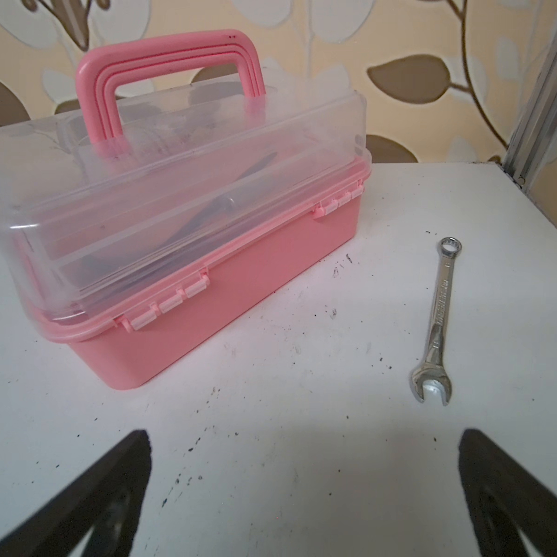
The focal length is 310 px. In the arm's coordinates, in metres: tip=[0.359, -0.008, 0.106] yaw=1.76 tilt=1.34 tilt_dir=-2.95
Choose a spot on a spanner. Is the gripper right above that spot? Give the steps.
Spanner: pixel (438, 317)
Spot straight below the gripper: (306, 538)
Offset right in the picture ≈ 0.108 m
Offset up in the picture ≈ 0.133 m
Picture right, in the arm's axes = (cos(yaw), sin(yaw)) = (cos(1.76), sin(1.76)) = (-0.188, 0.982)
Picture up, in the arm's axes = (-sin(yaw), cos(yaw)) = (-0.982, -0.188)
Move = offset right × picture right + offset up × picture up = 0.108 × (-0.188, 0.982) + 0.133 × (-0.982, -0.188) = (-0.151, 0.081) m
New position = tip + move = (0.359, -0.008) + (-0.151, 0.081) = (0.208, 0.073) m
Distance to move = √((-0.151)² + 0.081²) = 0.171 m
Lined up (within 0.02 m)? 0.171 ≥ 0.02, so no
